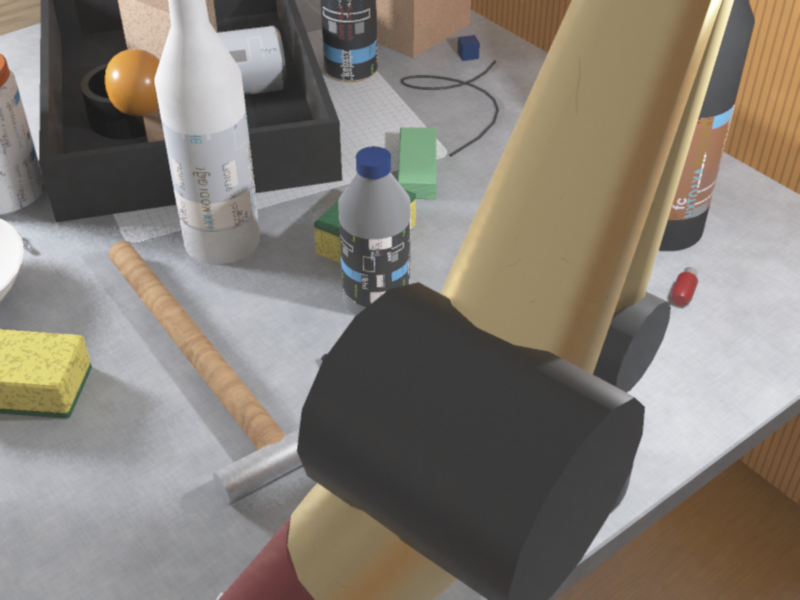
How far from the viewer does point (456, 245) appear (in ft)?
3.473

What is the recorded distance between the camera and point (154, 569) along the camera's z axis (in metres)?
0.782

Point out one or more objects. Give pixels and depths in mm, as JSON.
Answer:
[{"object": "bottle", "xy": [373, 231], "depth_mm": 909}, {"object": "hammer", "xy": [219, 380], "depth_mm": 890}]

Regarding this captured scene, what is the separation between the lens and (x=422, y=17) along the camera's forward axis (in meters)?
1.305

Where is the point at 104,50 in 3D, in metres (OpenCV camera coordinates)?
(-0.374, -0.316, 1.340)

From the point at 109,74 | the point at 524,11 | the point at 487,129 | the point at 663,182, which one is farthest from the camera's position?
the point at 524,11

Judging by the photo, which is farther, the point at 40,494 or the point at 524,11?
the point at 524,11

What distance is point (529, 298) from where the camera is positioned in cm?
31.4

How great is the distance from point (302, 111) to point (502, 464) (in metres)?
1.004

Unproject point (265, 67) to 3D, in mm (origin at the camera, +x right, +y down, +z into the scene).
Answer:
(-154, -267, 1216)

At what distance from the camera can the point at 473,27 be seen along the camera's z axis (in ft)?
4.558

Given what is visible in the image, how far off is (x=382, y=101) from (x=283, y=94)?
0.119 m

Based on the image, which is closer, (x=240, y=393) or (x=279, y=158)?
(x=240, y=393)

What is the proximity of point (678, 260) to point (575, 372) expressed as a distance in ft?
2.550

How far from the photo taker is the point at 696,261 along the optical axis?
3.411ft

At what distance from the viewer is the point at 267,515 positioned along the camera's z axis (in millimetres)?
818

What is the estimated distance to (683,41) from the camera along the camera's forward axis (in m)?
0.380

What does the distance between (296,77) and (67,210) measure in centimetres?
34.9
